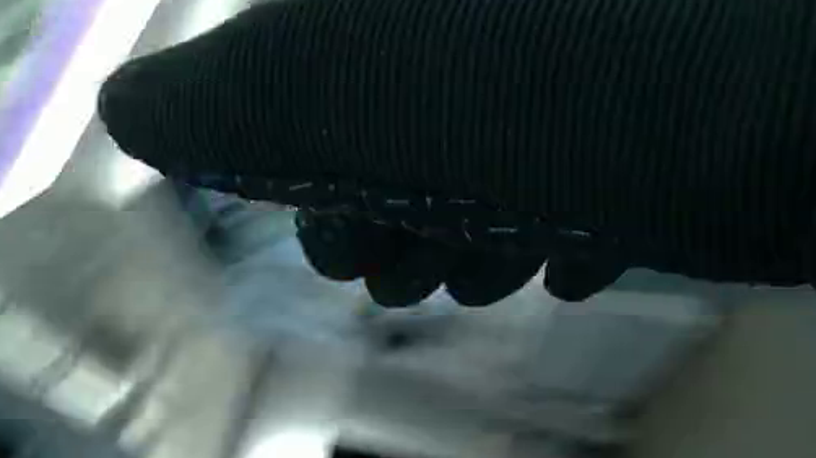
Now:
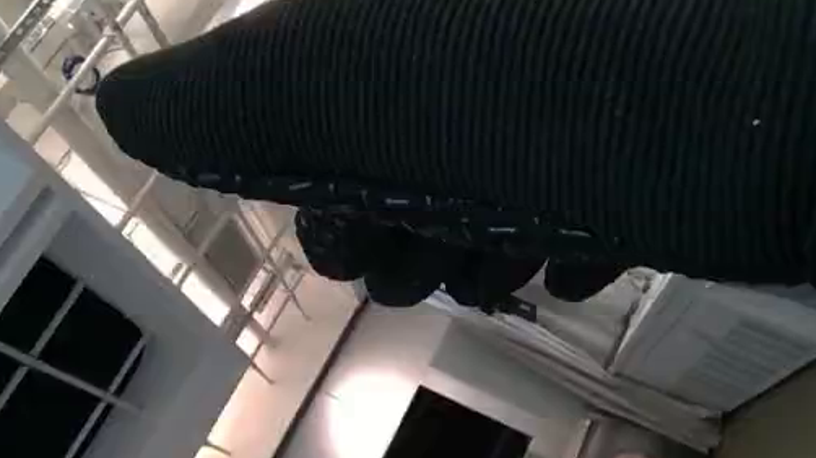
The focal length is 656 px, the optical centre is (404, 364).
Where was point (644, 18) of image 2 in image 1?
on the gripper
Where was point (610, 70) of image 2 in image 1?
on the gripper
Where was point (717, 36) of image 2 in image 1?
on the gripper
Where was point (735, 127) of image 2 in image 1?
on the gripper
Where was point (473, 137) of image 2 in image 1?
on the gripper
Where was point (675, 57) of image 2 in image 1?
on the gripper
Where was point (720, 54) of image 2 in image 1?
on the gripper
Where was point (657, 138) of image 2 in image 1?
on the gripper
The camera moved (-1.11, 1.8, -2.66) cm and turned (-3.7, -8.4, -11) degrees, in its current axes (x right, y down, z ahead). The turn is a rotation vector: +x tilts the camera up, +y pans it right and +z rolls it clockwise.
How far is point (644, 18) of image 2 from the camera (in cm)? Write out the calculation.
Match in image 1: it moves with the camera, so can't triangulate
Estimated depth ≈ 6.2 cm
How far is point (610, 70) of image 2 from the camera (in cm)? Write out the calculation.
Match in image 1: it moves with the camera, so can't triangulate
Estimated depth ≈ 6.3 cm
